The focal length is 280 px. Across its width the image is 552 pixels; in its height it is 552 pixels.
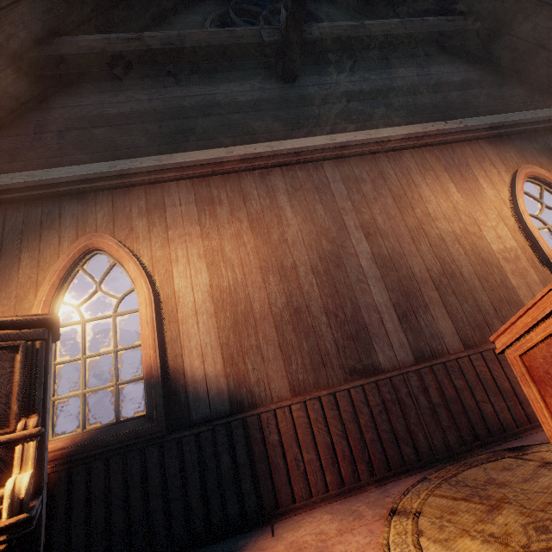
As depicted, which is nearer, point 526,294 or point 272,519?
point 272,519

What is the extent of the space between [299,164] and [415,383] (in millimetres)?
3083

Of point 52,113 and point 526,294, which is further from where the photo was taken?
point 52,113

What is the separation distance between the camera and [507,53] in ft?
16.0

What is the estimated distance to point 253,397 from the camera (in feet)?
8.96

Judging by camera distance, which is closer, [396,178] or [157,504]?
[157,504]

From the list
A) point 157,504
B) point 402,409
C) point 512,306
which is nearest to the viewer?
point 157,504

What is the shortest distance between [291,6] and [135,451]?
545 cm

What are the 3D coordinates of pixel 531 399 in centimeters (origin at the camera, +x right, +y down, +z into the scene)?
(130, 63, 140)

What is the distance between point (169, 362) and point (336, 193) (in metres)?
2.92

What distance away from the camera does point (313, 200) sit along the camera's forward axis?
12.1ft

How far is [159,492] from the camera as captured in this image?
2.36 meters

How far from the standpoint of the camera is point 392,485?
2.39m

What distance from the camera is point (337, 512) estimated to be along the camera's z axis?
217cm

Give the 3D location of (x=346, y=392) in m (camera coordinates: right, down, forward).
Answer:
(0.71, 1.18, 2.78)

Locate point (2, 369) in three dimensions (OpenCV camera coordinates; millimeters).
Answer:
(-1674, 572, 1688)

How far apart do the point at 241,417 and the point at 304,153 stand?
3.40 metres

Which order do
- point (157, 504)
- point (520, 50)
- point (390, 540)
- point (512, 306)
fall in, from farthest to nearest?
point (520, 50) → point (512, 306) → point (157, 504) → point (390, 540)

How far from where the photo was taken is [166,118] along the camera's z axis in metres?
4.07

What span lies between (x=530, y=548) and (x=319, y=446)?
1.51m

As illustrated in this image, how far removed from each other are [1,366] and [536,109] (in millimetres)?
7759

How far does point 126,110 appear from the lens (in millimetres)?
4074

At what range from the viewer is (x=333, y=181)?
3.82m
